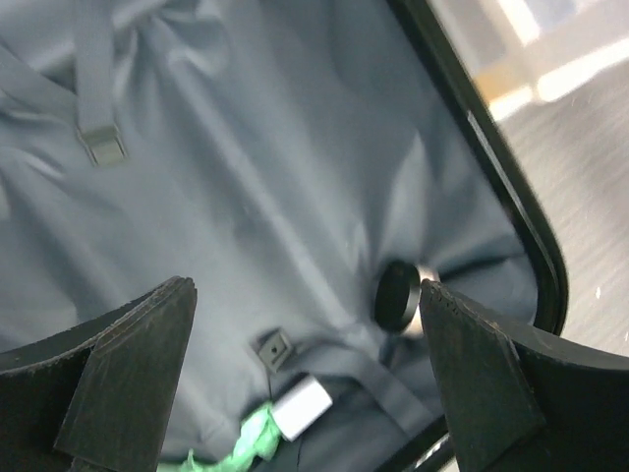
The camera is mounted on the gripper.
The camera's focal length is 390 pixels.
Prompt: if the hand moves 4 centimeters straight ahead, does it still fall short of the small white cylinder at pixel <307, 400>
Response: no

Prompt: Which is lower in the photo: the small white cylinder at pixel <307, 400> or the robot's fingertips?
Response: the small white cylinder at pixel <307, 400>

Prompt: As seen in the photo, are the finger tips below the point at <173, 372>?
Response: no

